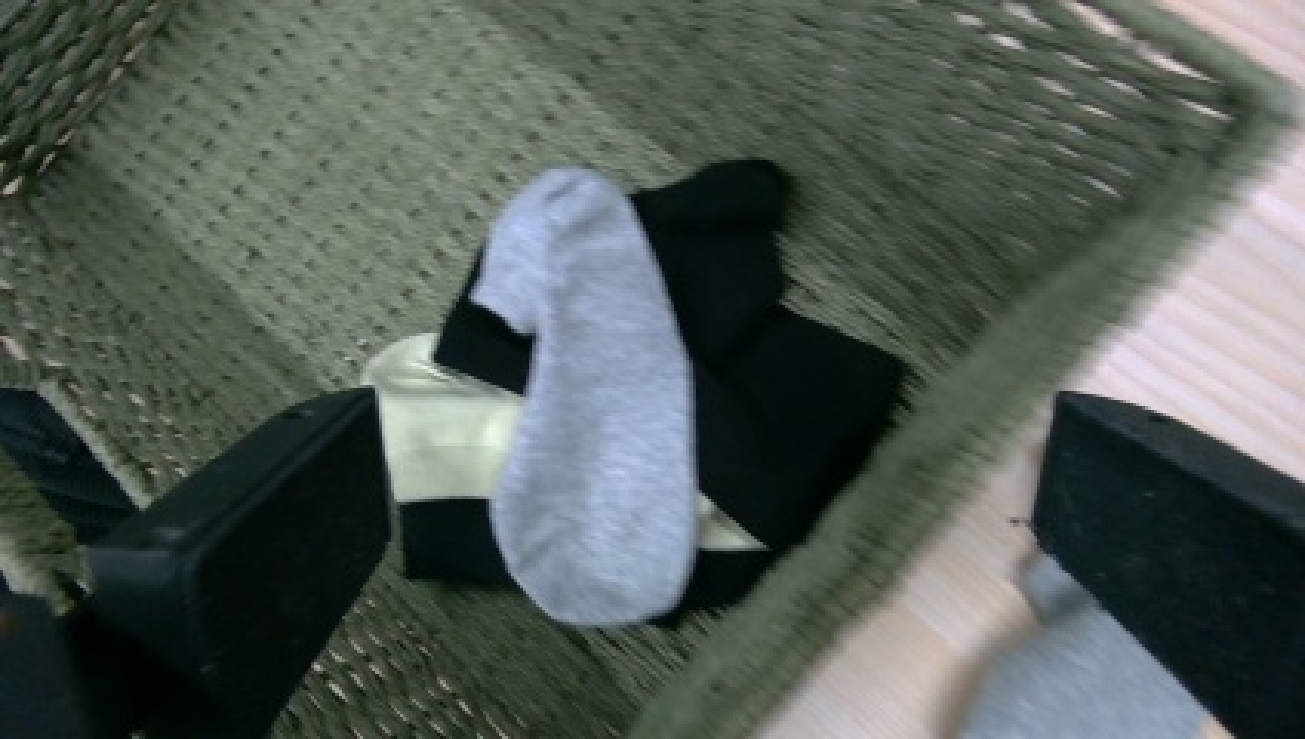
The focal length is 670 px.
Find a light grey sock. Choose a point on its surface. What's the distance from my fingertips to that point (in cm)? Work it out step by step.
Where the fingertips would meet: at (704, 408), depth ≈ 11.2 cm
Light grey sock: at (592, 506), depth ≈ 22.5 cm
Forward = object depth − fingertip depth = 22.5 − 11.2 = 11.3 cm
Right of the fingertips ≈ -2.9 cm
Down from the fingertips ≈ 4.0 cm
Total distance = √(forward² + right² + down²) = √(11.3² + (-2.9)² + 4.0²) = 12.3 cm
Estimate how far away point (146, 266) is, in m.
0.304
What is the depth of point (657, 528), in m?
0.214
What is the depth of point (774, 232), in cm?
25.0
